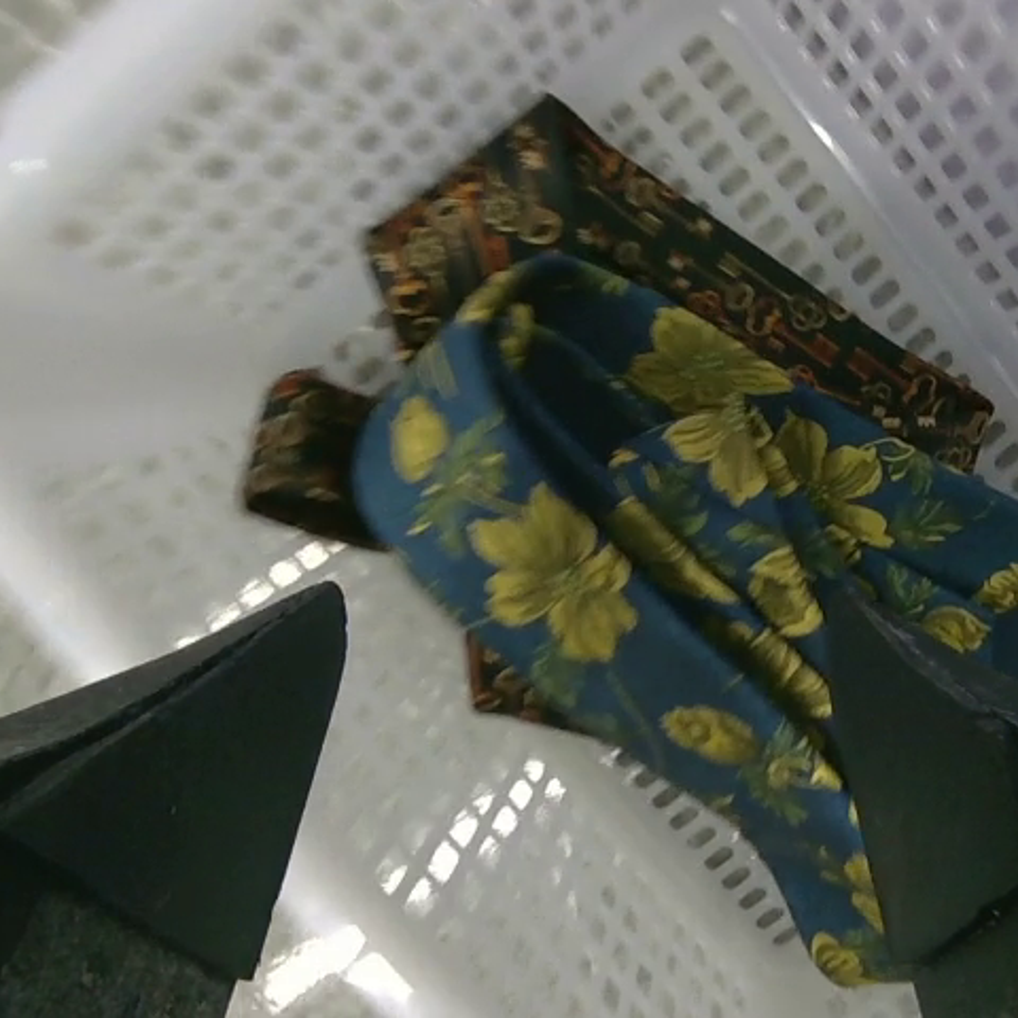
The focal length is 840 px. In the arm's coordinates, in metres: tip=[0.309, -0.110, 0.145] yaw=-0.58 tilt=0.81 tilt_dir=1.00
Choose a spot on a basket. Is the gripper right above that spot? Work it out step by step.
Basket: pixel (976, 172)
Going straight down, the gripper lands at: (588, 578)
Offset right in the picture ≈ 0.105 m
Offset up in the picture ≈ 0.105 m
Picture right, in the arm's axes = (cos(yaw), sin(yaw)) = (cos(-0.58), sin(-0.58)) = (0.836, -0.548)
Picture up, in the arm's axes = (-sin(yaw), cos(yaw)) = (0.548, 0.836)
Move = offset right × picture right + offset up × picture up = 0.105 × (0.836, -0.548) + 0.105 × (0.548, 0.836) = (0.145, 0.030) m
Target = tip + move = (0.309, -0.110) + (0.145, 0.030) = (0.454, -0.080) m
Distance to move = √(0.145² + 0.030²) = 0.148 m
Lined up (within 0.02 m)? 0.148 ≥ 0.02, so no
